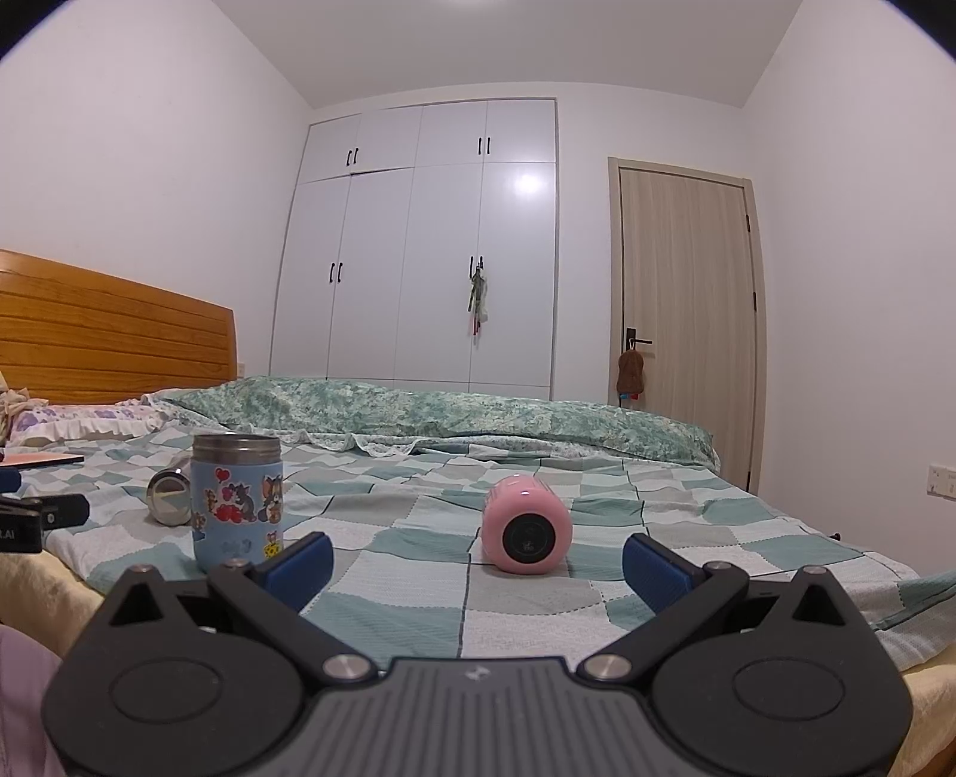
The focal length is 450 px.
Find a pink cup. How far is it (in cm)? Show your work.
Location: (526, 524)
Endpoints: (482, 524), (571, 524)
Size in pixels = 571 - 482 = 89 px
Physical size ~ 7.7 cm
Distance from the camera = focal length * physical size / size in pixels = 450 * 7.7 / 89 = 38.9 cm
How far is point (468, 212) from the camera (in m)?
2.31
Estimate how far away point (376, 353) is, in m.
2.43
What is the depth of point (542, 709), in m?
0.05
